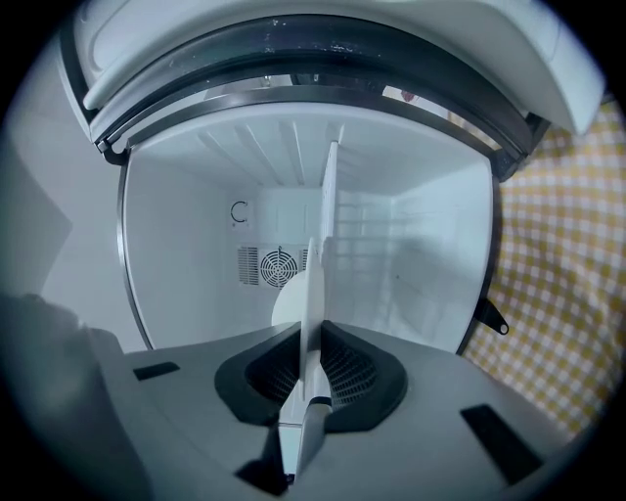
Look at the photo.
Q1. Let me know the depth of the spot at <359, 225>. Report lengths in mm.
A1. The camera is separated from the spot at <359, 225> by 304 mm.

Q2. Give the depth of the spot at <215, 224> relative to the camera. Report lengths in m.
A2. The camera sees the spot at <215, 224> at a depth of 0.273 m.

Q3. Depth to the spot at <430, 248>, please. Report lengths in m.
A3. The distance from the camera to the spot at <430, 248> is 0.196 m.

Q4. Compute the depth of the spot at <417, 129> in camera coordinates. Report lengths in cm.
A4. In this image, the depth of the spot at <417, 129> is roughly 8.7 cm.

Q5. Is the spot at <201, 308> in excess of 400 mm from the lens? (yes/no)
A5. no

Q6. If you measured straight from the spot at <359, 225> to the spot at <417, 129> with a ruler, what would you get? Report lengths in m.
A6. The actual distance between the spot at <359, 225> and the spot at <417, 129> is close to 0.222 m.

